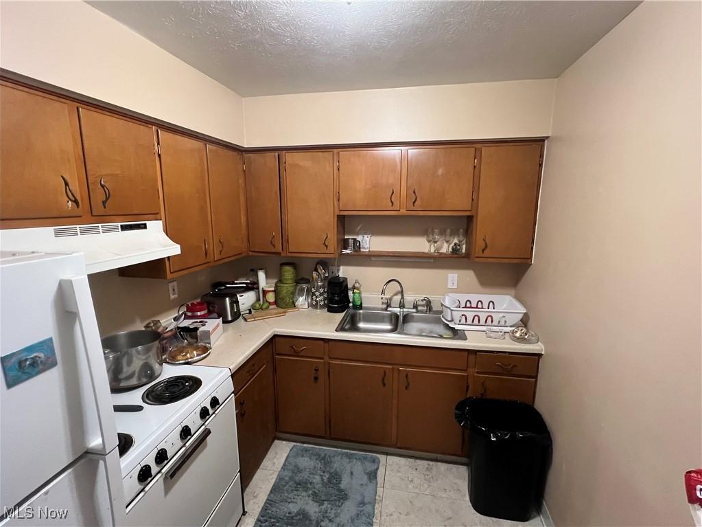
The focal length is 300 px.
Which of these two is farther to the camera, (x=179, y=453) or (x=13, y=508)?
(x=179, y=453)

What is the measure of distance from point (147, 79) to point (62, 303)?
1257mm

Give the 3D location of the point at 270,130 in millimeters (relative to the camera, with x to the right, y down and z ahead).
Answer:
(-587, -965, 2222)

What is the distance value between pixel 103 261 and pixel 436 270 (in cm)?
210

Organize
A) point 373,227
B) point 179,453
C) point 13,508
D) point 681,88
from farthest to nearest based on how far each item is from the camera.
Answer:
point 373,227, point 179,453, point 681,88, point 13,508

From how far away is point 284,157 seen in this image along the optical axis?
7.38ft

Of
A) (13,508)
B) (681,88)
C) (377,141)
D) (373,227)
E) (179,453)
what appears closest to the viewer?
(13,508)

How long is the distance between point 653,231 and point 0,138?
7.11 feet

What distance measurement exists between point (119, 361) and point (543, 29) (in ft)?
7.80

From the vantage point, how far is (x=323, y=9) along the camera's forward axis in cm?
125

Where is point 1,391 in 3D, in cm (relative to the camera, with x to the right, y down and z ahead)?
(-69, 25, 60)

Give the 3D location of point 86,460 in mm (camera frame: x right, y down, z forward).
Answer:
(-694, 518, 799)

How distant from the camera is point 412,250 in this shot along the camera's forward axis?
8.17 feet

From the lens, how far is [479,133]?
1.97 m

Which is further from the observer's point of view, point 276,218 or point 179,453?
point 276,218

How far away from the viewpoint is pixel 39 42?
3.40 ft

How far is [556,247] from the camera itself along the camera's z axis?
1.73 meters

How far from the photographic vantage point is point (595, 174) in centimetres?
139

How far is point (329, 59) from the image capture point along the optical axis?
65.2 inches

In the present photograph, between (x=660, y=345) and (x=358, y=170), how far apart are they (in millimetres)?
1780

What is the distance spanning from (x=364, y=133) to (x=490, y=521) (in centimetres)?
249

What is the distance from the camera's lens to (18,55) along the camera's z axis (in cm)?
98

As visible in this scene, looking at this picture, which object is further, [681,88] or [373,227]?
[373,227]
